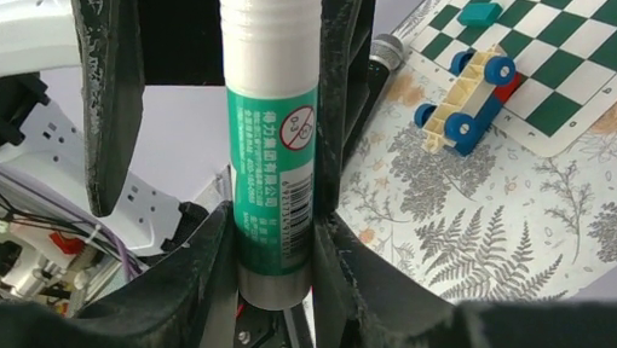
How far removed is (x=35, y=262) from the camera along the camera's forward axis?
1.422m

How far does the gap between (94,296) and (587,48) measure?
972 mm

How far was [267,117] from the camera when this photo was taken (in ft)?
0.342

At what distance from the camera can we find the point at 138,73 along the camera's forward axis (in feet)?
0.530

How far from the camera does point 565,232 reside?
0.400 meters

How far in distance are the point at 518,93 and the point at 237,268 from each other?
0.448 meters

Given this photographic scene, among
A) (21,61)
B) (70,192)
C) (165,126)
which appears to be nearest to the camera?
(21,61)

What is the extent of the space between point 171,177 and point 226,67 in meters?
0.847

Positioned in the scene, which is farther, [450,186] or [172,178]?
[172,178]

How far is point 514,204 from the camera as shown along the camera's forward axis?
44.6 centimetres

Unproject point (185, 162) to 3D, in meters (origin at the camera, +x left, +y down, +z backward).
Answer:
(0.217, -0.021, -0.908)

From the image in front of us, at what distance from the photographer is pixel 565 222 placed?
0.404 m

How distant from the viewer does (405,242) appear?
514mm

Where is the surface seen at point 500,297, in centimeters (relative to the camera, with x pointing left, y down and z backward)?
(-14.4, 9.3, -40.9)

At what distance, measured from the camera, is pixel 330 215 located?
12.8 centimetres

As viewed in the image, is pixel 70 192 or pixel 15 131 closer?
pixel 15 131

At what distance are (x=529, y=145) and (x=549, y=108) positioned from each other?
40 millimetres

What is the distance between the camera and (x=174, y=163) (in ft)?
2.969

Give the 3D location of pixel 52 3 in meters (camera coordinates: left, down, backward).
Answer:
(0.160, -0.107, -0.310)

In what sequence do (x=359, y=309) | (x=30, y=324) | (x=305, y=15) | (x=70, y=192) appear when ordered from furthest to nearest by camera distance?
(x=70, y=192), (x=305, y=15), (x=359, y=309), (x=30, y=324)

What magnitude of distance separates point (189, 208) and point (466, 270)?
0.305 metres

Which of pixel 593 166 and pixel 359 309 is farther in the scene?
pixel 593 166

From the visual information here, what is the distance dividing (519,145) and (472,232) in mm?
90
